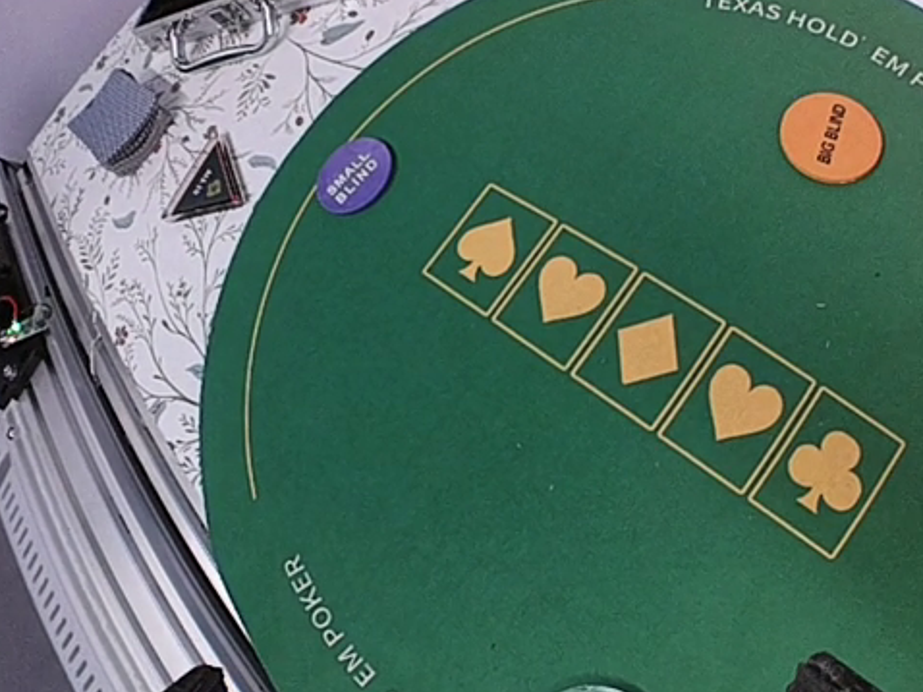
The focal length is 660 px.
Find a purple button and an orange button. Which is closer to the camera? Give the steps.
Purple button: pixel (356, 174), depth ≈ 33.9 cm
Orange button: pixel (829, 132), depth ≈ 26.3 cm
Compare the depths: 26.3 < 33.9
Closer: orange button
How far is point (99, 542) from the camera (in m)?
0.346
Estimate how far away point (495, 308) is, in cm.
29.8
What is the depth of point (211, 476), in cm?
32.7
